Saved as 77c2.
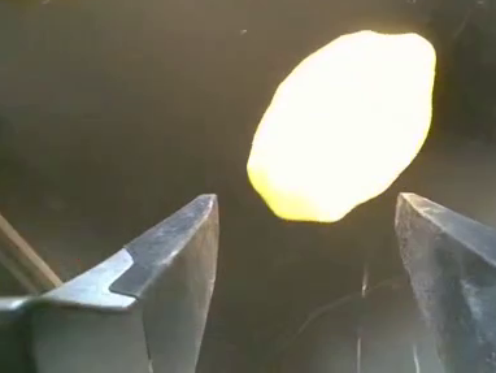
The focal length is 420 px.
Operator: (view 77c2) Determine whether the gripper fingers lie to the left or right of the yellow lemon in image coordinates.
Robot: left
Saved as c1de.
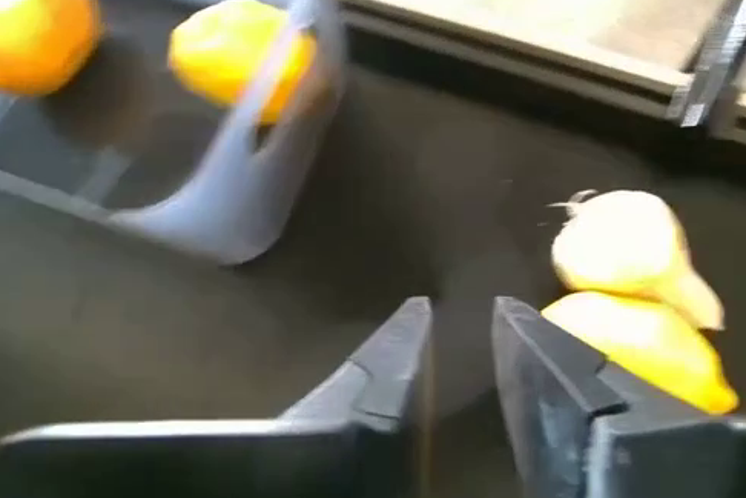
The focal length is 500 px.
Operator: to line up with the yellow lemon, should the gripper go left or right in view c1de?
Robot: left
